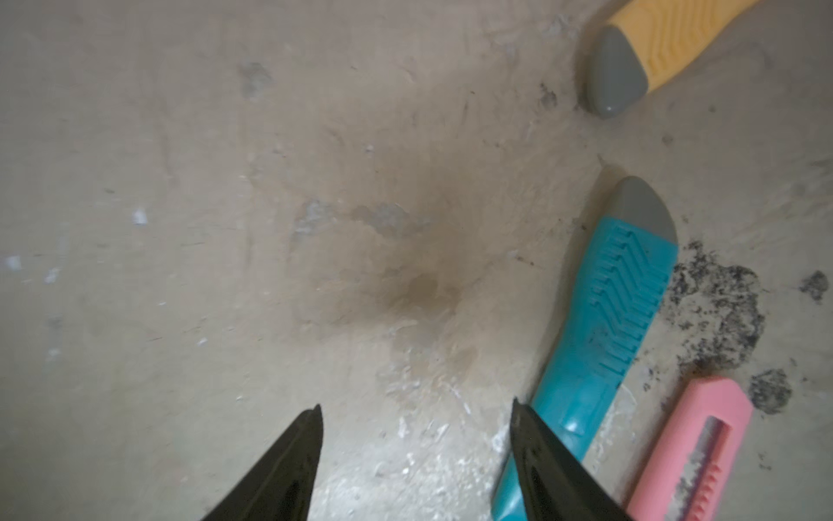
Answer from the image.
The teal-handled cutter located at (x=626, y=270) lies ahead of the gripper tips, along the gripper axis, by 1.8 inches.
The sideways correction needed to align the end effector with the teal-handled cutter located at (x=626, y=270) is 3.5 inches right.
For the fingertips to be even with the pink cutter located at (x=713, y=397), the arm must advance 1.1 inches.
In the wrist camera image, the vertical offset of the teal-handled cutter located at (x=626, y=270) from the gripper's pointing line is 1.2 inches up.
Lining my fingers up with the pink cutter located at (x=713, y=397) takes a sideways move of 5.1 inches right.
